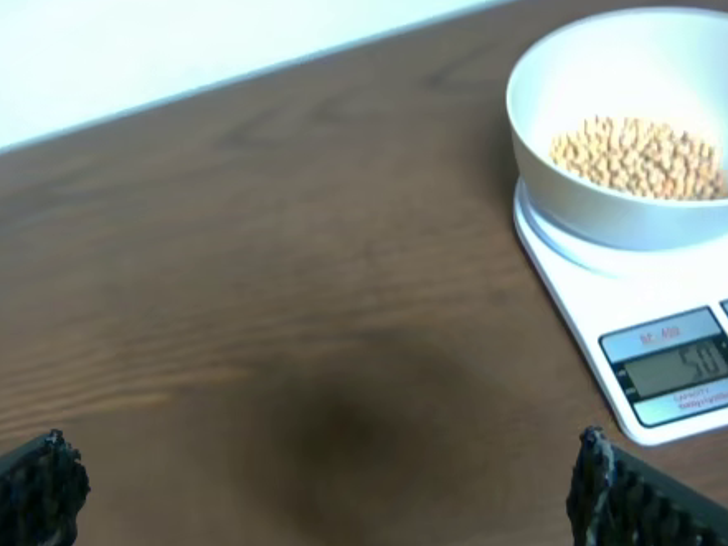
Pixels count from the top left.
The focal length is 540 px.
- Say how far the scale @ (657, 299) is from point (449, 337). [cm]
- It comes to 12.2 cm.
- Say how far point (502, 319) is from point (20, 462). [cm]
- It comes to 30.6 cm.
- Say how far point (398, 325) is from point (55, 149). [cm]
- It comes to 41.6 cm.
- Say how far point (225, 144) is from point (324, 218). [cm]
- It comes to 14.5 cm.
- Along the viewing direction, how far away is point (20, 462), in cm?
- It's about 7.9 cm away.
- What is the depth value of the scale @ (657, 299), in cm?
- I'd say 32.0 cm.
